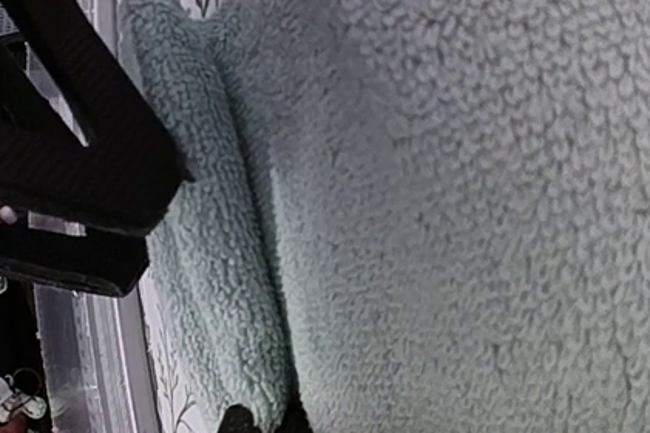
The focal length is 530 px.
Seen from the wrist camera, the towel at [480, 39] is offset from the fingertips by 0.8 inches to the right.
Measured in the wrist cam image, the towel at [480, 39]'s vertical distance from the end effector's aim line is 3.0 inches up.
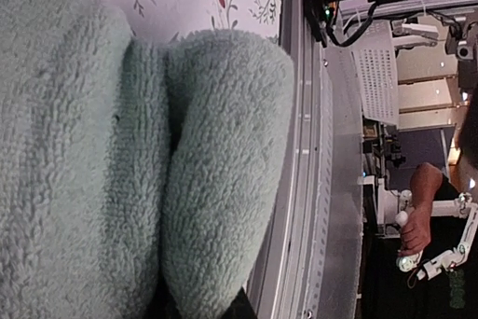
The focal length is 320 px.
Seen from the wrist camera, the green towel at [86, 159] is offset from the fingertips by 1.0 inches to the left.
Measured in the wrist cam image, the green towel's vertical distance from the end effector's aim line is 2.0 inches up.
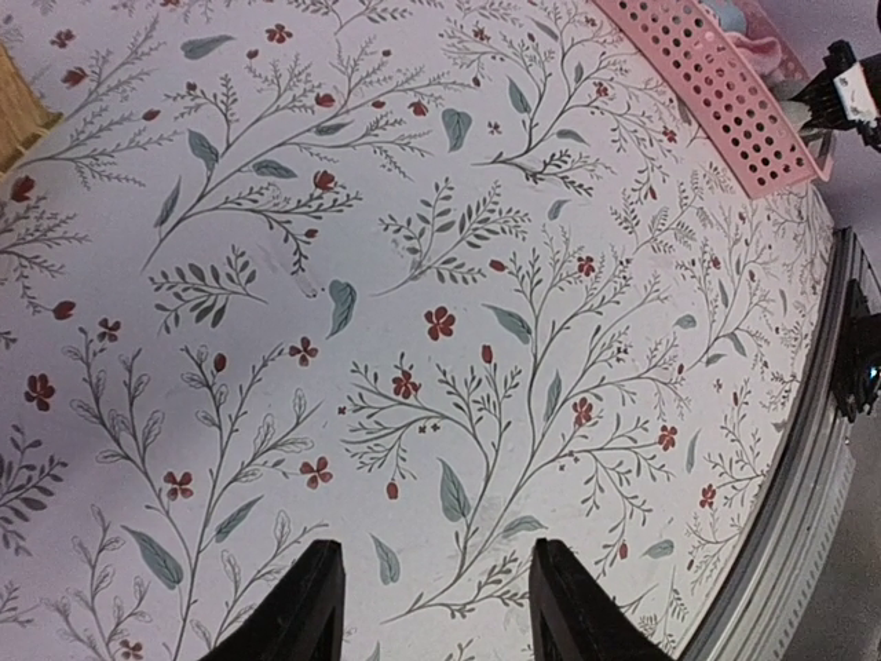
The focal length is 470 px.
Seen from the wrist camera, the pink perforated plastic basket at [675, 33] is offset from the fingertips by 8.2 inches to the right.
Measured in the wrist cam image, the pink perforated plastic basket's vertical distance from the end effector's aim line is 7.1 inches up.
